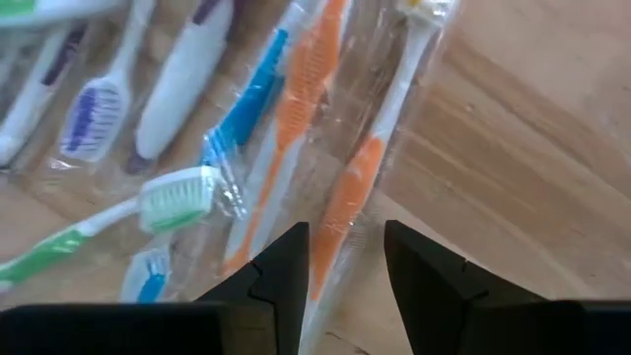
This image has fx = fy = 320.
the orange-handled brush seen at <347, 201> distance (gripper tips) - 0.4 inches
